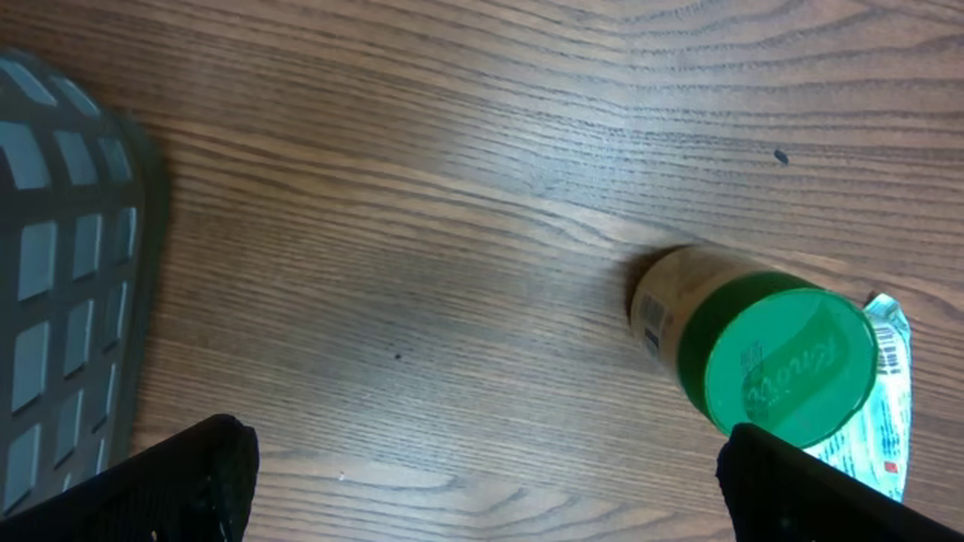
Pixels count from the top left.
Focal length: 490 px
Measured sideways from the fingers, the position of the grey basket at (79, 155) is 13.2 cm to the left.
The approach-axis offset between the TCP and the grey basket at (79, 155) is 8.8 cm.
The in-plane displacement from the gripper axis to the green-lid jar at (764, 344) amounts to 10.2 cm to the right and 2.8 cm down.
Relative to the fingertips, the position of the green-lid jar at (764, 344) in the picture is higher.
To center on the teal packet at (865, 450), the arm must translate right.
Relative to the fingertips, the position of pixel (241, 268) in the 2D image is higher.
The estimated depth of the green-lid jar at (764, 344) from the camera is 17.5 cm.
